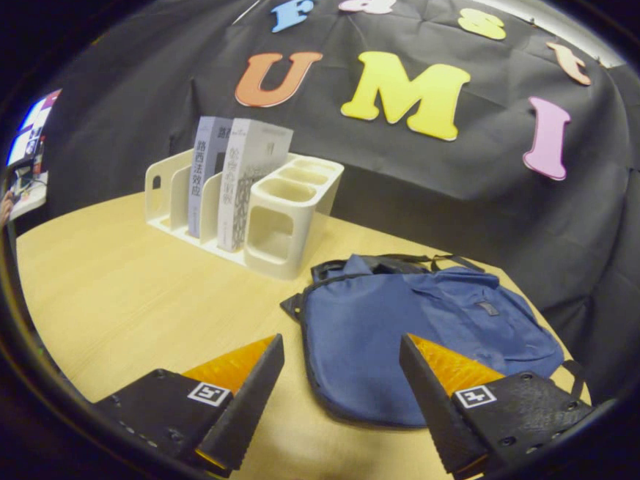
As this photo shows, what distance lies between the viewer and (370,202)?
703mm

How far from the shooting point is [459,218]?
2.035ft

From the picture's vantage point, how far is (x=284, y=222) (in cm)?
36.0

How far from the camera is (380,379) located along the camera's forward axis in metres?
0.174

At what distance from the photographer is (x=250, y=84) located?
722 millimetres

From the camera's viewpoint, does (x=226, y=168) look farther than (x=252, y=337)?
Yes

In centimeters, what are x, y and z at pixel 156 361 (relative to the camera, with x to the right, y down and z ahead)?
(-17.5, 13.7, 17.2)

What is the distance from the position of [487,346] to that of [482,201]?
1.721 ft

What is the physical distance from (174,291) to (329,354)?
0.233 m

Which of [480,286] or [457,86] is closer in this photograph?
[480,286]

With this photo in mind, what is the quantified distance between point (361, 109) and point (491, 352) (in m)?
0.749

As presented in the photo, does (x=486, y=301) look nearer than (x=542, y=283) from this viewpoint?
Yes

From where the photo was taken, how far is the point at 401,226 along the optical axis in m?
0.699

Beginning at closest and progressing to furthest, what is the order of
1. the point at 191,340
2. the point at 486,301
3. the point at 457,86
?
1. the point at 191,340
2. the point at 486,301
3. the point at 457,86

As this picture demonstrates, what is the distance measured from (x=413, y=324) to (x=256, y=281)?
233 mm

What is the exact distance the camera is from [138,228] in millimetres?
415

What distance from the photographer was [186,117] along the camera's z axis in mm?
847

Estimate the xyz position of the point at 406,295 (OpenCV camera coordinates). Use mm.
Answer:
(118, 85, 306)

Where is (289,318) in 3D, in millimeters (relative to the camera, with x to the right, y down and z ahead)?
(-40, 111, 288)

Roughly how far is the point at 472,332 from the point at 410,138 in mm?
597

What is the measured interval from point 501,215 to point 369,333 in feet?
2.042

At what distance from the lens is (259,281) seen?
1.163ft

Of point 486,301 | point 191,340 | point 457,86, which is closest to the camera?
point 191,340
